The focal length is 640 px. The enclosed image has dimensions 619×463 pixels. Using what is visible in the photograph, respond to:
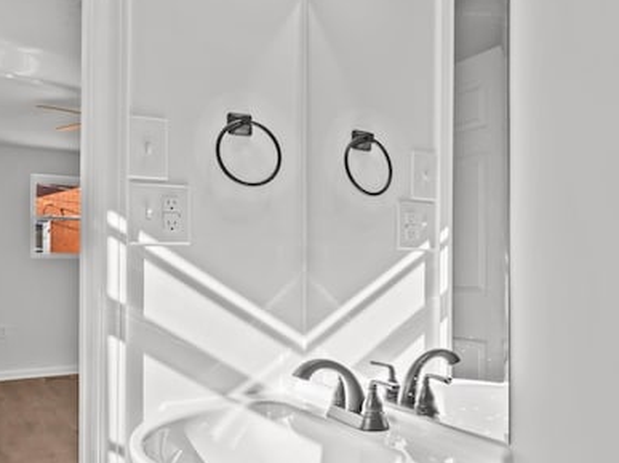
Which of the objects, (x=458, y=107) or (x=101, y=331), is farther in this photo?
(x=101, y=331)

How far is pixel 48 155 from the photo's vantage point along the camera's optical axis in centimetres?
650

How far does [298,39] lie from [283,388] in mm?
937

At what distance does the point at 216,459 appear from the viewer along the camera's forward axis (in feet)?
4.48

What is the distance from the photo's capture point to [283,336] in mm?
1686

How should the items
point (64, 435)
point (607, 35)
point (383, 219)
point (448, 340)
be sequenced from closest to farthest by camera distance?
point (607, 35) → point (448, 340) → point (383, 219) → point (64, 435)

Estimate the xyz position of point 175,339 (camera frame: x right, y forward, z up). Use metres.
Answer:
(-0.32, 1.55, -0.26)

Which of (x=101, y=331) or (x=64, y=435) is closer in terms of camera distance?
(x=101, y=331)

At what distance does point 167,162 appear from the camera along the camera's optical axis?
1555mm

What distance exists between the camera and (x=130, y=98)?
153cm

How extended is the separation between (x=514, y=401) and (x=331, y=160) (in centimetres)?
82

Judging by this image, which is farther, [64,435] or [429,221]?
[64,435]

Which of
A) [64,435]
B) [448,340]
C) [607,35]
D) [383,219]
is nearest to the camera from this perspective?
[607,35]

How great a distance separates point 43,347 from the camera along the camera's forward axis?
642 cm

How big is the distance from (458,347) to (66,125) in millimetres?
4694

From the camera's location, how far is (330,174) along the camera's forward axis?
5.51 ft

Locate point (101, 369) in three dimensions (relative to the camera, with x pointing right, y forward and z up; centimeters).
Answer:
(-49, 151, -33)

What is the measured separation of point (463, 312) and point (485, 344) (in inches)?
3.4

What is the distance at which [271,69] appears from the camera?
1.72 metres

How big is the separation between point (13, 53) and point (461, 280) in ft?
11.3

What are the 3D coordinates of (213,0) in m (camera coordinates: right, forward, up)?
(-0.24, 1.65, 0.57)

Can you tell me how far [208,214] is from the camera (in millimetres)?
1606

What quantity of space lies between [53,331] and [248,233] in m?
5.45
